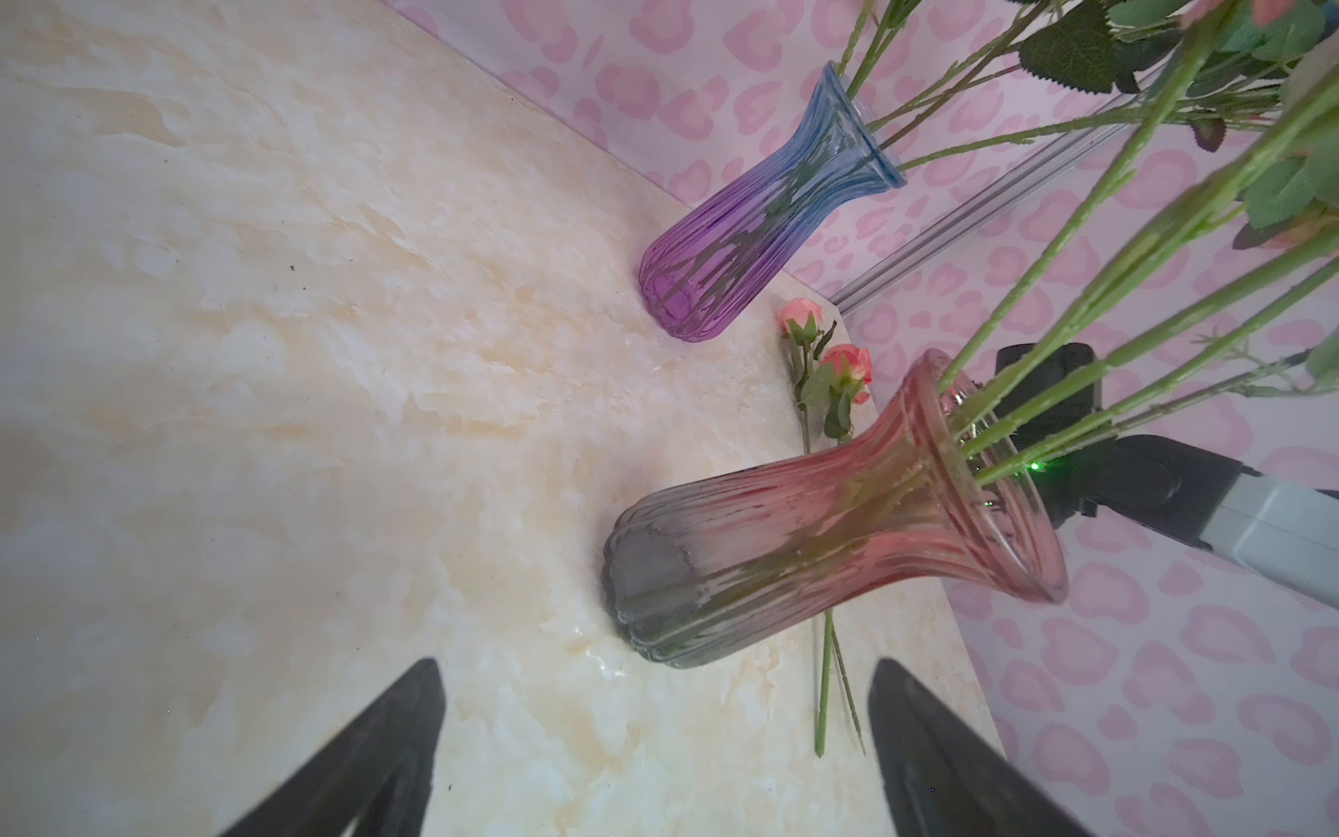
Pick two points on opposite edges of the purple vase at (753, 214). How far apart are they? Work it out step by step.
Actual span ≈ 21.5 cm
Opposite edges: (645, 302), (864, 125)
Span in the image = √((864 - 645)² + (302 - 125)²) = 282 px
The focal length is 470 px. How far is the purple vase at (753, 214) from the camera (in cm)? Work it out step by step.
Distance from the camera = focal length × actual span / span in the image = 470 × 21.5 / 282 = 35.8 cm
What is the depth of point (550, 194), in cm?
42.9
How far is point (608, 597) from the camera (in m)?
0.30
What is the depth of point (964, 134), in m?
0.63
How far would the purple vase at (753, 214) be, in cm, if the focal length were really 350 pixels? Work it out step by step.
Distance from the camera = focal length × actual span / span in the image = 350 × 21.5 / 282 = 26.7 cm
